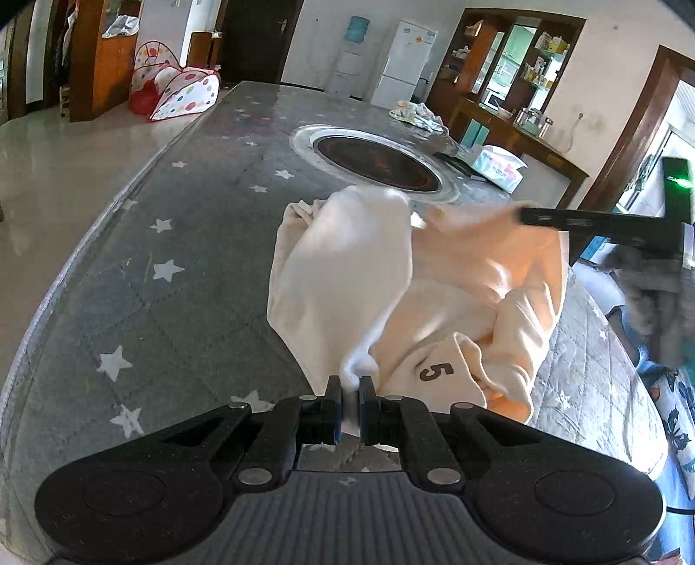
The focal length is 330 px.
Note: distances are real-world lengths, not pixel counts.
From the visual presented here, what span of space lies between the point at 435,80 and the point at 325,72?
4.960 ft

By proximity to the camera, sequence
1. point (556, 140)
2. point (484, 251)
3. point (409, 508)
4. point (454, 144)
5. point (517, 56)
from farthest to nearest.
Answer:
point (517, 56), point (556, 140), point (454, 144), point (484, 251), point (409, 508)

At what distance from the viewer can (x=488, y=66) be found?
9.681 ft

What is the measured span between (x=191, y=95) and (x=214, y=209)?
2.74 metres

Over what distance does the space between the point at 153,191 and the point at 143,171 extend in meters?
0.06

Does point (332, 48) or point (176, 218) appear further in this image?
point (332, 48)

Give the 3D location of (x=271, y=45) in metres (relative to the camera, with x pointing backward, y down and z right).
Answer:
(-3.094, -3.362, -1.016)

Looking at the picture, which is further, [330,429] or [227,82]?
[227,82]

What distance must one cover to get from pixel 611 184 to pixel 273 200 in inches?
92.18

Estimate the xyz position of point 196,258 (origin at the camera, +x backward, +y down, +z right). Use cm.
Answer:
(-24.4, -3.8, -12.6)

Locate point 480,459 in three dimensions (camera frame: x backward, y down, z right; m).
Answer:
(-0.066, 0.036, 0.031)

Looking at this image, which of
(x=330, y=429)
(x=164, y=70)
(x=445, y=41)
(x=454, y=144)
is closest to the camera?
(x=330, y=429)

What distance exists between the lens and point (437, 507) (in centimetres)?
4.9

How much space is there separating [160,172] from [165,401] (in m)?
0.30

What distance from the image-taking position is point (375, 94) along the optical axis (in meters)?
3.36

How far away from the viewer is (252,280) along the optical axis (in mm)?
246

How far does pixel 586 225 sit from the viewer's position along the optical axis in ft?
0.66

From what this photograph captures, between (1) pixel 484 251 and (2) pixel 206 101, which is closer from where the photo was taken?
(1) pixel 484 251

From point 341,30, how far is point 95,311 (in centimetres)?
446.6

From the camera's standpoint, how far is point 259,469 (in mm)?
60

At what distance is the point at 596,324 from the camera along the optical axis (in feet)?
1.25

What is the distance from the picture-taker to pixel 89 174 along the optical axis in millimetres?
1367

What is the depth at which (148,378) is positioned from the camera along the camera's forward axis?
0.17 metres
